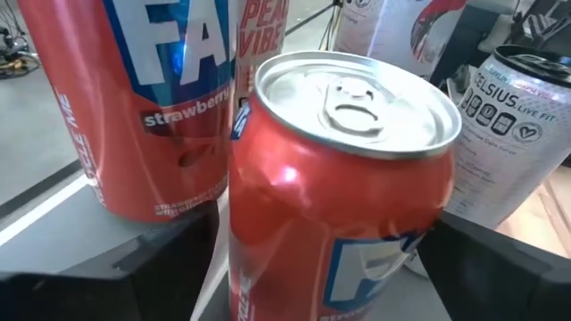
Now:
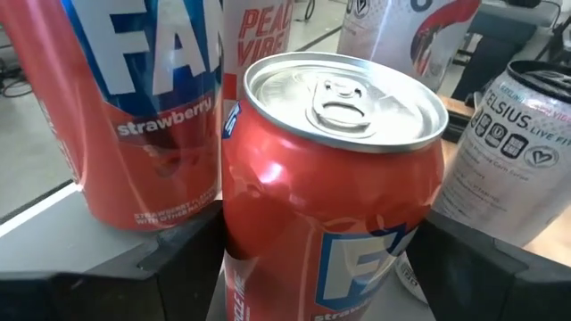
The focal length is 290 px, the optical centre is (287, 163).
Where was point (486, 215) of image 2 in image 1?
[478, 188]
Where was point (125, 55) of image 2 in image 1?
[157, 45]
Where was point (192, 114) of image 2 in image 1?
[213, 103]
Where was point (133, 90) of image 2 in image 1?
[162, 80]
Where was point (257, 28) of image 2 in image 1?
[258, 17]
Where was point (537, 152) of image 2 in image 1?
[524, 128]
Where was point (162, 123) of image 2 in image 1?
[187, 113]
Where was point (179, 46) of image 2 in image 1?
[206, 37]
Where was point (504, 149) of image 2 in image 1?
[494, 127]
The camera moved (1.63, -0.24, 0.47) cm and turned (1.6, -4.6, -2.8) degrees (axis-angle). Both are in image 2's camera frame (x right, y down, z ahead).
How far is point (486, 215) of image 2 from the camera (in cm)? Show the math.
In image 1: (478, 188)
Lens distortion: small
Without the rotation = (478, 188) rotated by (-1.6, 4.6, 2.8) degrees = (512, 208)
Disparity in x = 512 - 486 = 26 px
Pixels from centre = 512 - 287 = 225 px
Depth = (focal length * move right - pixels from centre * move ahead) / disparity = (290 * 1.63 - 225 * 0.47) / 26 = (472.7 - 105.75) / 26 = 366.95 / 26 = 14.1 cm
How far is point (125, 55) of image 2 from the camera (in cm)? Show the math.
In image 1: (157, 45)
Lens distortion: small
Without the rotation = (157, 45) rotated by (-1.6, 4.6, 2.8) degrees = (191, 52)
Disparity in x = 191 - 125 = 66 px
Pixels from centre = 191 - 287 = -96 px
Depth = (focal length * move right - pixels from centre * move ahead) / disparity = (290 * 1.63 - (-96) * 0.47) / 66 = (472.7 - (-45.12)) / 66 = 517.82 / 66 = 7.8 cm
